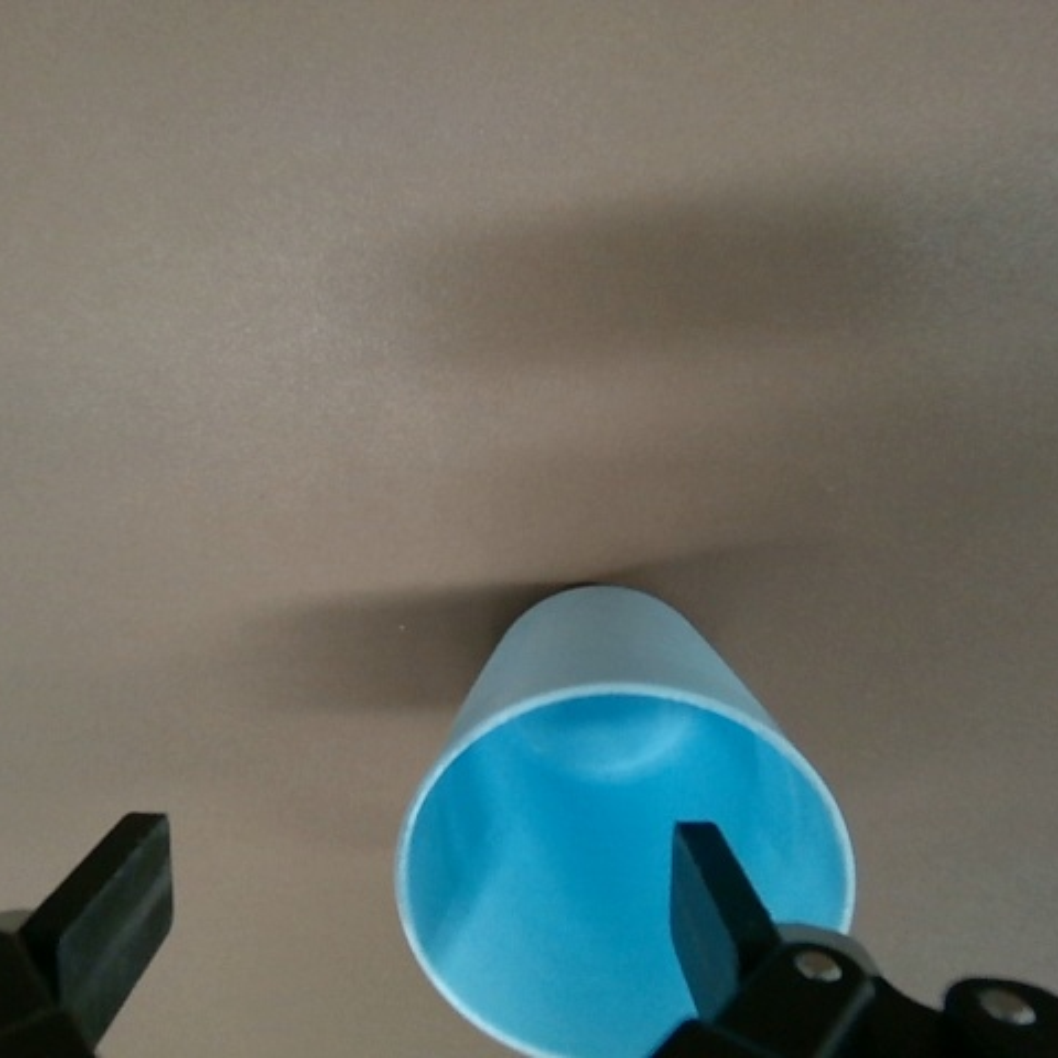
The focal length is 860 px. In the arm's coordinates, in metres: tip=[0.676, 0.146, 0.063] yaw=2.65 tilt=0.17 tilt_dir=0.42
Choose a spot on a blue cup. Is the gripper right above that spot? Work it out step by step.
Blue cup: pixel (605, 728)
Where the gripper would land: (422, 861)
Error right in the image ≈ 0.037 m
Error up in the image ≈ -0.002 m
Image right, in the arm's axes = (cos(yaw), sin(yaw)) = (cos(2.65), sin(2.65)) = (-0.882, 0.472)
Image up, in the arm's axes = (-sin(yaw), cos(yaw)) = (-0.472, -0.882)
Move = error right × image right + error up × image up = 0.037 × (-0.882, 0.472) + (-0.002) × (-0.472, -0.882) = (-0.032, 0.019) m
New position = tip + move = (0.676, 0.146) + (-0.032, 0.019) = (0.644, 0.165) m
Distance to move = √((-0.032)² + 0.019²) = 0.037 m
Lined up (within 0.02 m)? 0.037 ≥ 0.02, so no
